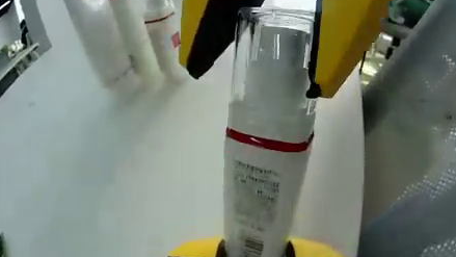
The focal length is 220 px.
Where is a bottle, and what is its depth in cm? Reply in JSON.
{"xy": [271, 112], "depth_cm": 6.7}
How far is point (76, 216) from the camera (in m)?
0.13
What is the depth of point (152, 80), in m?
0.25
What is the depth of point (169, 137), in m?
0.18
